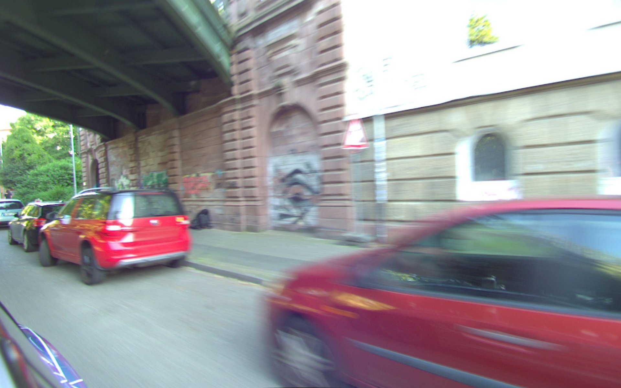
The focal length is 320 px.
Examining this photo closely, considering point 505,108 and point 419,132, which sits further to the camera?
point 419,132

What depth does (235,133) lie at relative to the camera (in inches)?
417

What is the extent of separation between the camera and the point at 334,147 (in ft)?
26.7

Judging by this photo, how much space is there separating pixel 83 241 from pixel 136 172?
11.6 m

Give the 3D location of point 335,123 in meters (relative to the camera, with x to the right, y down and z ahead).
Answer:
(0.74, -1.69, 8.06)

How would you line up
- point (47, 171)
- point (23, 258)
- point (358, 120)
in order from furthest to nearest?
point (47, 171) → point (23, 258) → point (358, 120)

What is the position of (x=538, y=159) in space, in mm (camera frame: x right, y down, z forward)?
(4089, -568, 5674)

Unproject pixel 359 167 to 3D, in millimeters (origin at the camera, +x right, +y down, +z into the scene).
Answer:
(1233, -558, 7461)

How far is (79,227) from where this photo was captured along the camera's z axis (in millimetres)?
5809

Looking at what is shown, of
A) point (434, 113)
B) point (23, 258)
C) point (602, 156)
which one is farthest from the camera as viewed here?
point (23, 258)

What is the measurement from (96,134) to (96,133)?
2086 mm

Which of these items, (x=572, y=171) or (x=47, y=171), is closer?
(x=572, y=171)

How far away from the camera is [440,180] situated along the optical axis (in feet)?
21.9

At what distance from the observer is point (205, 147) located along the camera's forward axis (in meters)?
12.1

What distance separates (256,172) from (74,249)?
5317 mm

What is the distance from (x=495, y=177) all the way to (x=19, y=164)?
41.9 m

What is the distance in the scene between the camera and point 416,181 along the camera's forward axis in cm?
702

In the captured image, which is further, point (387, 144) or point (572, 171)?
point (387, 144)

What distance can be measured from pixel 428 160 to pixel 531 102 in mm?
1997

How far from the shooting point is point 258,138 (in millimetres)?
10267

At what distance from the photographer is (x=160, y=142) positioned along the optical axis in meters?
14.5

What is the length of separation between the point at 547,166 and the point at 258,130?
7.48m

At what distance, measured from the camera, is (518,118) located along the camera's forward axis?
5779 mm
